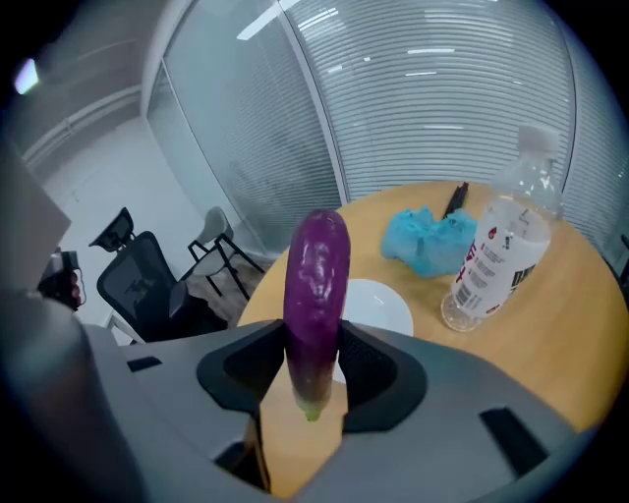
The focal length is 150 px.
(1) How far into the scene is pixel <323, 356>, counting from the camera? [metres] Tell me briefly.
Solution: Pixel <323, 356> sits 0.09 meters from the camera.
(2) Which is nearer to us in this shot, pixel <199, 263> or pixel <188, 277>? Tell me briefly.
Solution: Out of pixel <199, 263> and pixel <188, 277>, closest to the camera is pixel <199, 263>.
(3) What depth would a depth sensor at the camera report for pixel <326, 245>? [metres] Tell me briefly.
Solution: Relative to the camera, pixel <326, 245> sits at a depth of 0.09 meters.
